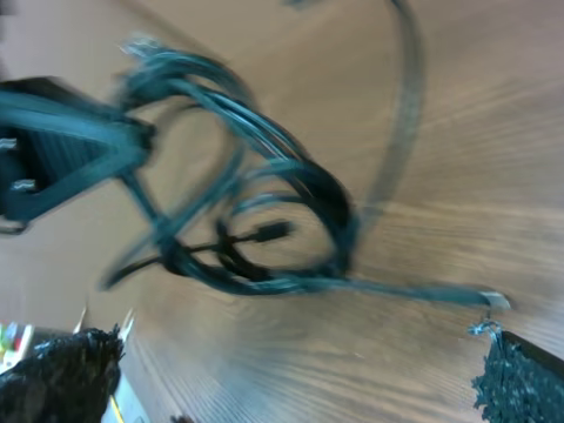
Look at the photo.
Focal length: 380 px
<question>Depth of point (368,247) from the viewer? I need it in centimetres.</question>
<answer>Estimated at 41.2 centimetres.</answer>
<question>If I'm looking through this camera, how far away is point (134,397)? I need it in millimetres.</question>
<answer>Approximately 790 millimetres.</answer>
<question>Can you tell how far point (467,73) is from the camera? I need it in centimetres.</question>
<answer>It's 37.9 centimetres away.</answer>
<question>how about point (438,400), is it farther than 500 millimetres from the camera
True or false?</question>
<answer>false</answer>
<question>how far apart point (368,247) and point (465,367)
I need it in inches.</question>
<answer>~6.1 inches</answer>
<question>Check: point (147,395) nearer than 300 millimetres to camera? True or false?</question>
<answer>false</answer>
